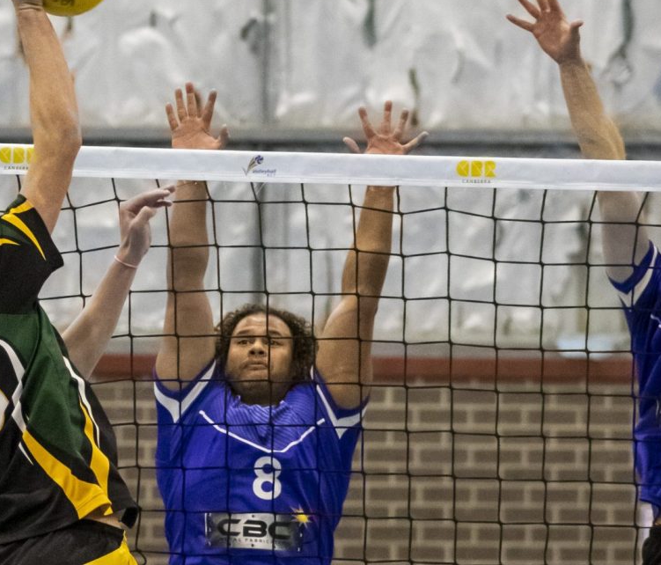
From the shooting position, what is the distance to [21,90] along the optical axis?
19.3m

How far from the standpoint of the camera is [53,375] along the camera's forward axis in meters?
6.52

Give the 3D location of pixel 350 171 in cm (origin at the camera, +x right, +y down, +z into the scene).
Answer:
(6, -34, 899)

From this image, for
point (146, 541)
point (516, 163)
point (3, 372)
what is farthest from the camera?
point (146, 541)

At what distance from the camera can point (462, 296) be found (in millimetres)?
18831

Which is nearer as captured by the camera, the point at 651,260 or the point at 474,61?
the point at 651,260

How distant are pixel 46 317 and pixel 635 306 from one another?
299 cm

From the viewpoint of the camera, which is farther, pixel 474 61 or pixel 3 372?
pixel 474 61

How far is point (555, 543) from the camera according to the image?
18.0 m

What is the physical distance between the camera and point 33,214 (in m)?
6.65

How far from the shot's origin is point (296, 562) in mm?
9109

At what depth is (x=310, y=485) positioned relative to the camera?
9114 mm

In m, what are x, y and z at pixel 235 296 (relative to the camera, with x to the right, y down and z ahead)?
(-0.60, 0.09, 18.46)

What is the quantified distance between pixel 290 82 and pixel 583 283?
238cm

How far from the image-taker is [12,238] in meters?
6.56

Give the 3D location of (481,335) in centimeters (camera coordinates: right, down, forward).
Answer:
(97, 34, 1880)

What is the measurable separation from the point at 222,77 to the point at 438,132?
1489 mm

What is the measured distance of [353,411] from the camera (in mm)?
9160

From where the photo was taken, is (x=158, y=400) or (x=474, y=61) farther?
(x=474, y=61)

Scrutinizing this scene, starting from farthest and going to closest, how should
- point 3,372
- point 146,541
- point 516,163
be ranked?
point 146,541 > point 516,163 > point 3,372

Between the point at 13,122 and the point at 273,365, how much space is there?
9.93m

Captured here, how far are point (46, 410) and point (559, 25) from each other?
354 cm

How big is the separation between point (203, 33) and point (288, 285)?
181 centimetres
